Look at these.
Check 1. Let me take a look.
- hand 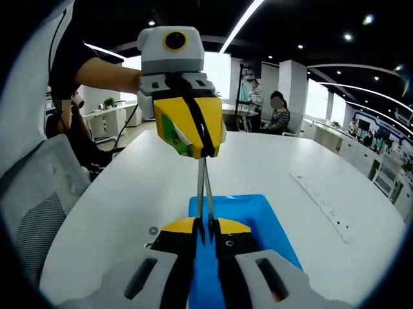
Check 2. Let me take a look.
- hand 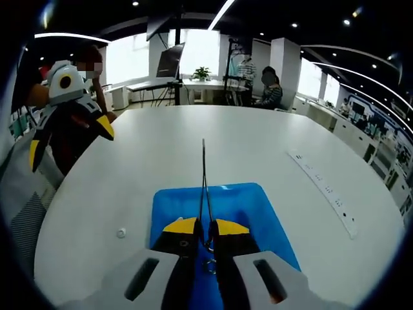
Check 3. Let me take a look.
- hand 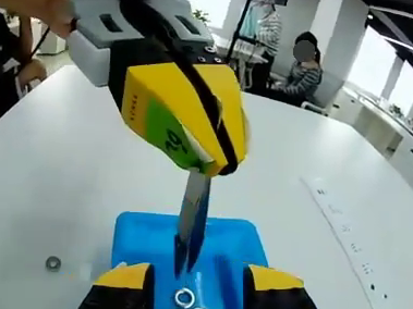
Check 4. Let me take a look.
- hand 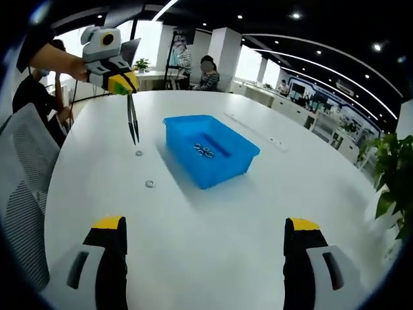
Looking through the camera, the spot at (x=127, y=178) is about 0.6 ft away.
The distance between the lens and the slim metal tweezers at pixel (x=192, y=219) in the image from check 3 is 0.3 ft.
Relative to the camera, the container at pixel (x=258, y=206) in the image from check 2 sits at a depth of 0.5 ft.
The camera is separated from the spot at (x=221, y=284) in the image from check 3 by 0.6 ft.
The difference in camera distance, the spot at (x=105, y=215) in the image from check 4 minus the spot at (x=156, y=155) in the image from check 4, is -0.4 ft.
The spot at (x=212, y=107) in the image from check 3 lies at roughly 0.3 ft from the camera.
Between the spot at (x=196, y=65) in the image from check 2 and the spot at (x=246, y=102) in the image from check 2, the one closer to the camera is the spot at (x=246, y=102) in the image from check 2.
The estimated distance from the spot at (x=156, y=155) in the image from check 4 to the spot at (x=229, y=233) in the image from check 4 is 0.6 ft.
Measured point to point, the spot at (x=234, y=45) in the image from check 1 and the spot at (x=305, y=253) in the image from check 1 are 14.9 ft apart.
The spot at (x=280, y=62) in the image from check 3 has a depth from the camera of 12.4 ft.
